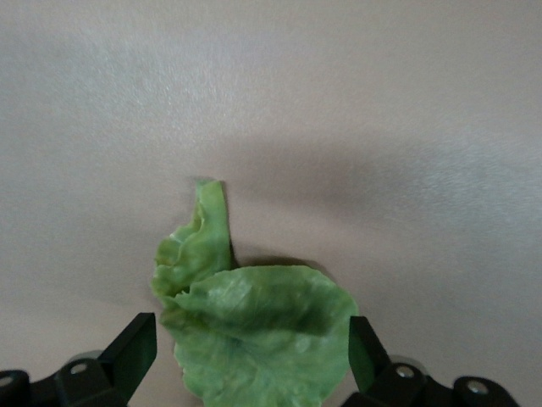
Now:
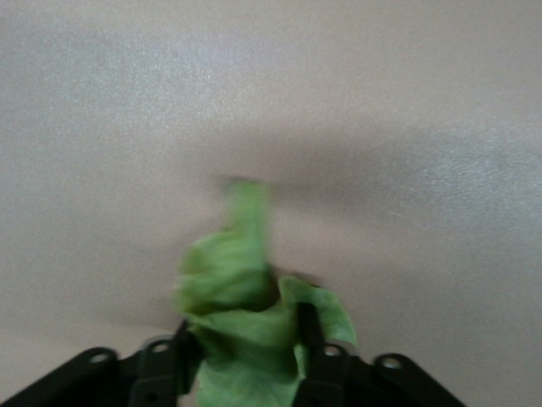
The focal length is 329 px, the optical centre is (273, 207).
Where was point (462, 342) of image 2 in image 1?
[449, 331]
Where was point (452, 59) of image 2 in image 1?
[438, 86]
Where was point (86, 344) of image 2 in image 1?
[117, 331]
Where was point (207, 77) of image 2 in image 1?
[229, 99]
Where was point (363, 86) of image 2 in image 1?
[363, 108]
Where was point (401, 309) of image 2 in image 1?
[396, 301]
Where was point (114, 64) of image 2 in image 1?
[150, 87]
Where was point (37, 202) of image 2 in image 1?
[79, 205]
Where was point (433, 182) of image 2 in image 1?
[422, 190]
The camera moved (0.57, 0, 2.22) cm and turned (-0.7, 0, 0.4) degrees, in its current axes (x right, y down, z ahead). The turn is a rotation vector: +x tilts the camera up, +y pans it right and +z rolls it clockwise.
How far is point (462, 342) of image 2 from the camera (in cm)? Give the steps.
Same point in image 1: (449, 331)
Lens distortion: small
With the camera's turn undone = (449, 331) rotated by (0.7, 0, -0.4) degrees = (449, 325)
Parallax in y = 325 - 342 = -17 px
Pixels from centre = 325 - 207 = 118 px
Depth = (focal length * move down - pixels from centre * move ahead) / parallax = (329 * 0 - 118 * 2.22) / (-17) = (0 - 261.96) / (-17) = -261.96 / (-17) = 15.4 cm
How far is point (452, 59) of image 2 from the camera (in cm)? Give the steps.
Same point in image 1: (438, 86)
Lens distortion: small
With the camera's turn undone = (438, 86) rotated by (0.7, 0, -0.4) degrees = (438, 80)
Parallax in y = 80 - 59 = 21 px
Pixels from centre = 80 - 207 = -127 px
Depth = (focal length * move down - pixels from centre * move ahead) / parallax = (329 * 0 - (-127) * 2.22) / 21 = (0 - (-281.94)) / 21 = 281.94 / 21 = 13.4 cm
